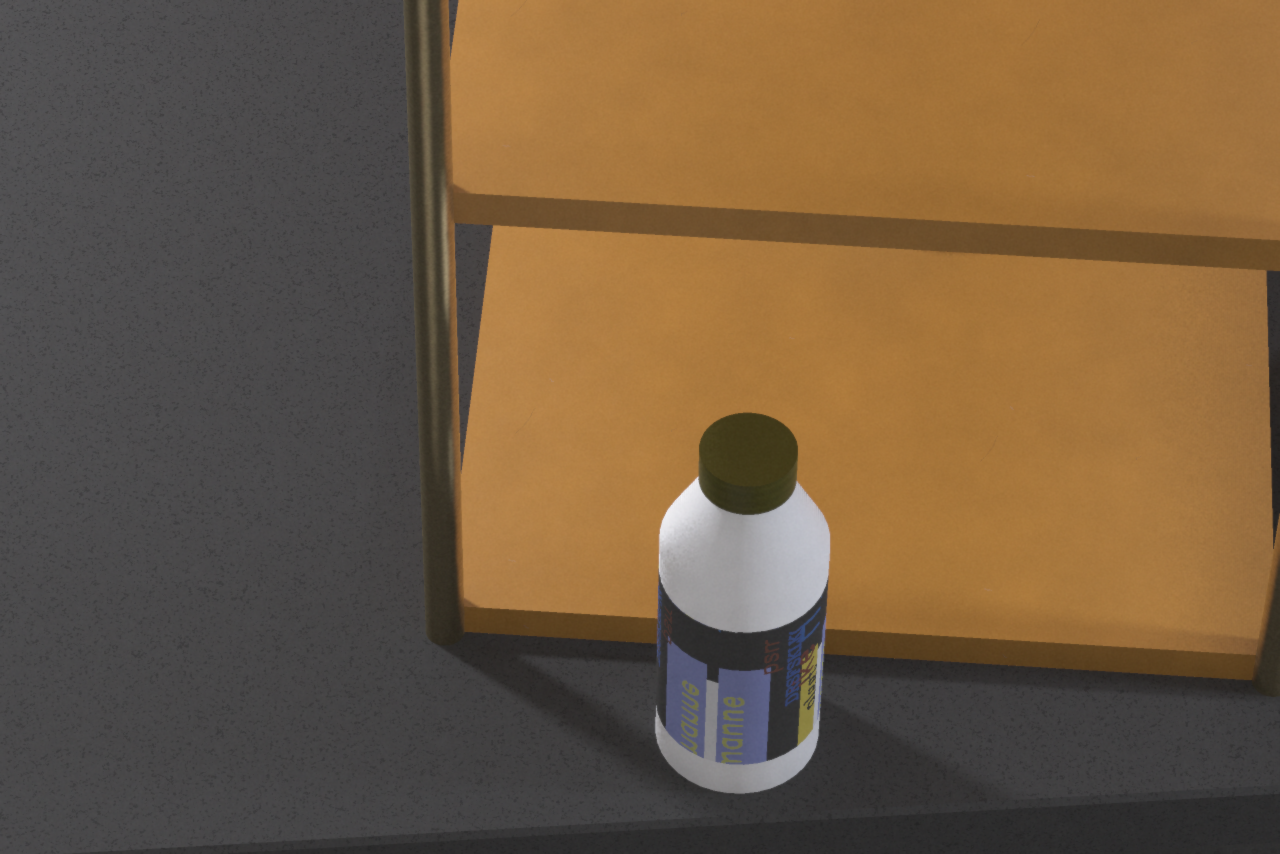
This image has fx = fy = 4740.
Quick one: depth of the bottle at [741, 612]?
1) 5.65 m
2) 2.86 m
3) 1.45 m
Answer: 3)
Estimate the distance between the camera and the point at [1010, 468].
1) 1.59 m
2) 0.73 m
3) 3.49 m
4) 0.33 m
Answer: 1)
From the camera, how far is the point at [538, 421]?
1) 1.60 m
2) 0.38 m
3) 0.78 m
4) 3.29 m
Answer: 1)
